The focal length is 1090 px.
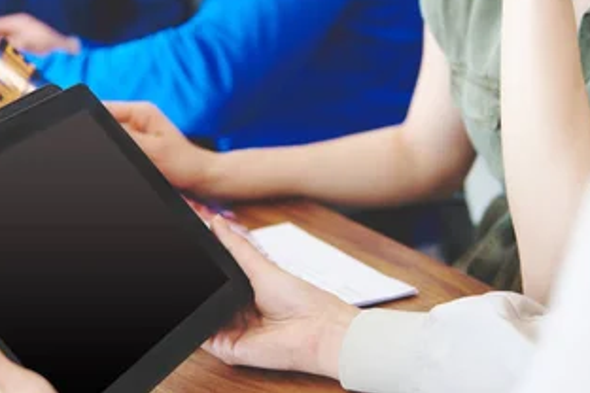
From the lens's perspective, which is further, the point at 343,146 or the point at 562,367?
the point at 343,146

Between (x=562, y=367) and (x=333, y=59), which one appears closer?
(x=562, y=367)

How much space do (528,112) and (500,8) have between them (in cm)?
29

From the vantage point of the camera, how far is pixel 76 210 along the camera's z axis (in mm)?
788

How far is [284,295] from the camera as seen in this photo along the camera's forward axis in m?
0.87

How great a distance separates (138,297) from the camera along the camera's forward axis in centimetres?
78

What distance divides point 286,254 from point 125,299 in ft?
1.07

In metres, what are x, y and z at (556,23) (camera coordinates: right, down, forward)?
(0.24, -0.16, 1.02)

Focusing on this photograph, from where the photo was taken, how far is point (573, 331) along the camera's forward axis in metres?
0.45

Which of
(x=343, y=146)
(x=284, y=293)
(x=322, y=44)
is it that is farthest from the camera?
(x=322, y=44)

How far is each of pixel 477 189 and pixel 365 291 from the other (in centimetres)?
133

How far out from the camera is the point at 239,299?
854 mm

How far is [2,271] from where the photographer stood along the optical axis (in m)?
0.70

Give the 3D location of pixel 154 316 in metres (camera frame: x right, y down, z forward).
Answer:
(-0.10, 0.09, 0.78)

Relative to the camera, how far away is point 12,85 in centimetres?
114

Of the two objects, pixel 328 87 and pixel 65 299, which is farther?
pixel 328 87

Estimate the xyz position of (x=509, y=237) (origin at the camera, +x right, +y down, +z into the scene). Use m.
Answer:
(0.25, 0.05, 1.29)

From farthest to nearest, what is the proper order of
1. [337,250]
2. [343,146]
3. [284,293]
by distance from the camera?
[343,146], [337,250], [284,293]

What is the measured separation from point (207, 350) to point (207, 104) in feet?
2.93

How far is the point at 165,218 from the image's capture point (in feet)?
2.80

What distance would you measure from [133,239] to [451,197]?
0.85m

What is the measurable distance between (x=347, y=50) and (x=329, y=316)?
105 centimetres

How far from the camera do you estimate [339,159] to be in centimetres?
133
